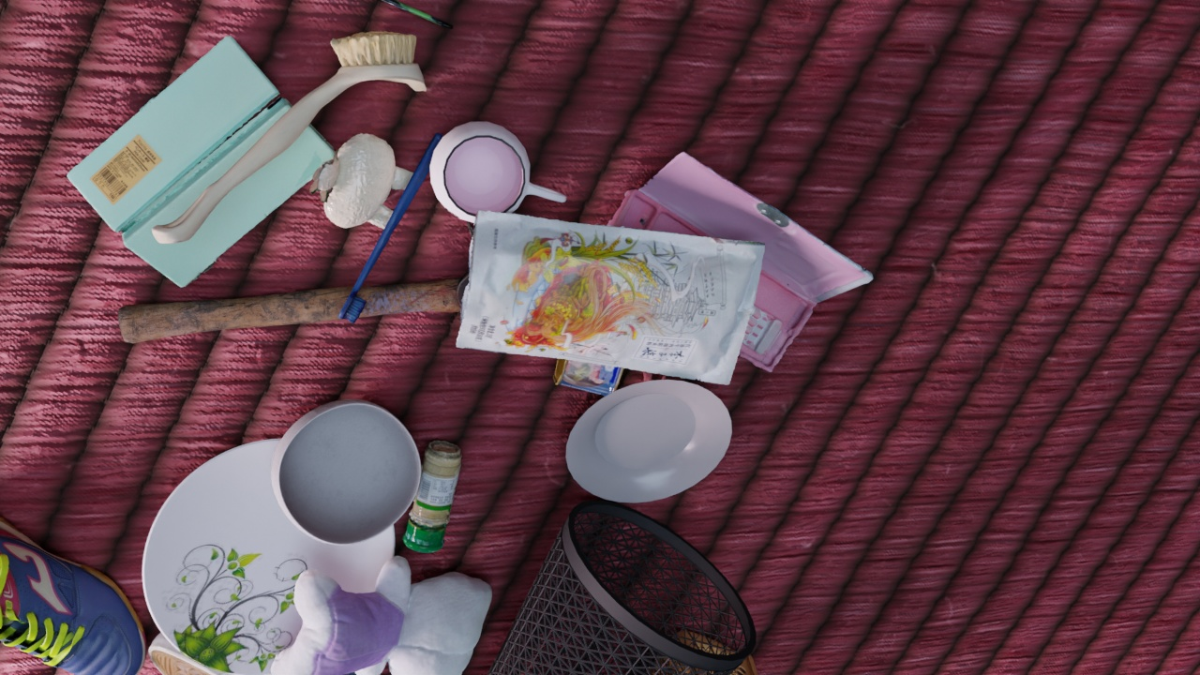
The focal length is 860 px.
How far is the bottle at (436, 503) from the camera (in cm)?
86.6
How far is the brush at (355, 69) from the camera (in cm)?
70.6
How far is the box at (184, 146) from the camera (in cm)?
74.1
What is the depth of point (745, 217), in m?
0.808
